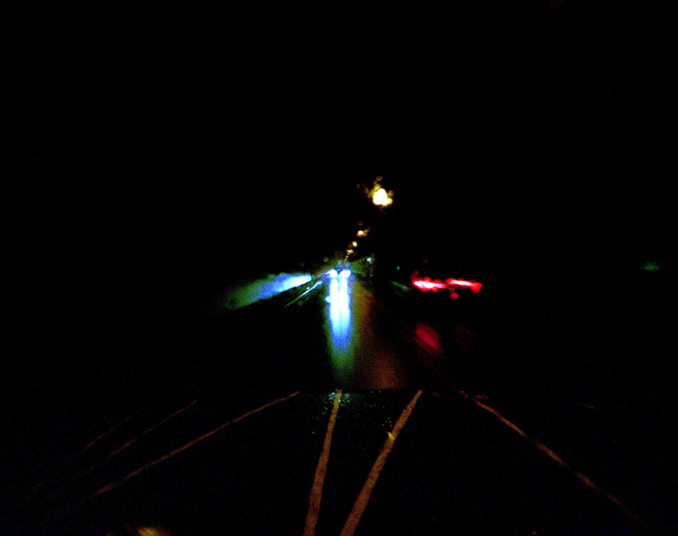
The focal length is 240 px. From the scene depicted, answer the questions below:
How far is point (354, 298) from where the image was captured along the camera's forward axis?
12802mm

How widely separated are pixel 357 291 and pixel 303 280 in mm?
7215

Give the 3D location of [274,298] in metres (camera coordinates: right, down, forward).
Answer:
(-3.37, 1.44, 12.19)

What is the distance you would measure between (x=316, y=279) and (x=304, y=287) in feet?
43.7

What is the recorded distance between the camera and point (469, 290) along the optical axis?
6095mm

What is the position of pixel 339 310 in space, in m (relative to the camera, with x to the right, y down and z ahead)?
(-0.05, 1.56, 9.51)

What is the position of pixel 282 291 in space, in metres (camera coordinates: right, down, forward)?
(-3.42, 1.24, 14.04)

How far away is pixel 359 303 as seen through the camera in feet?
36.2

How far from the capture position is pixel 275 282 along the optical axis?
13019mm

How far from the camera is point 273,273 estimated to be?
42.6 ft

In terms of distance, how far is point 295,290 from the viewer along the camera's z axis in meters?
16.7

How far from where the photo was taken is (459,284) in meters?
6.16

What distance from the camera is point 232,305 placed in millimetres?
7779

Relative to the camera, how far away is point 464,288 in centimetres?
619

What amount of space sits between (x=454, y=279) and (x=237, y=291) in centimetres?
686
